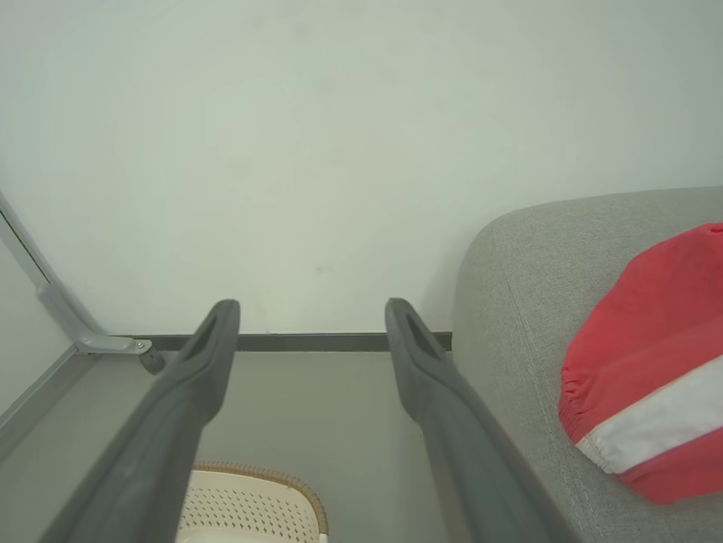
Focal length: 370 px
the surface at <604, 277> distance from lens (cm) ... 33.2
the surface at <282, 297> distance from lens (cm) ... 72.1
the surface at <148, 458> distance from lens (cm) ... 5.8
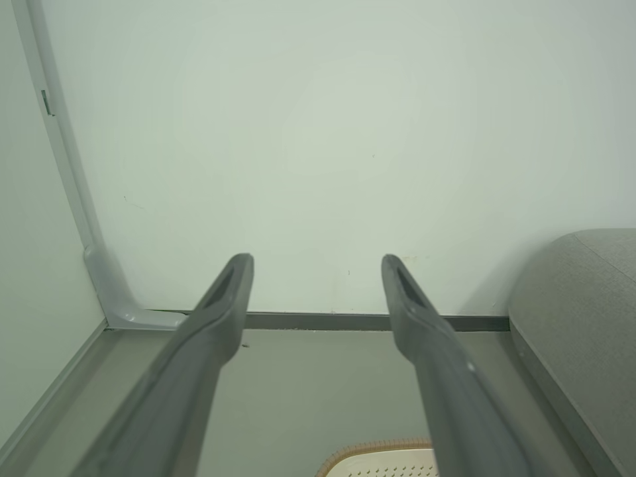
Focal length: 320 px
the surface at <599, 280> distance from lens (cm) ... 50.7
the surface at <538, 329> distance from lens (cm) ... 60.3
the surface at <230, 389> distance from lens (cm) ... 61.5
